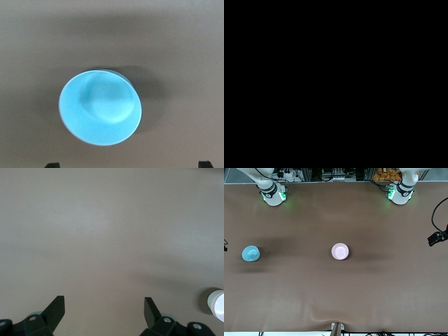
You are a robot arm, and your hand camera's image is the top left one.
Q1. How far off is the bowl at (100, 107) from the hand's fingertips in centimetres? Roughly is fine. Say it as you would aloud.
A1. Twenty-three centimetres

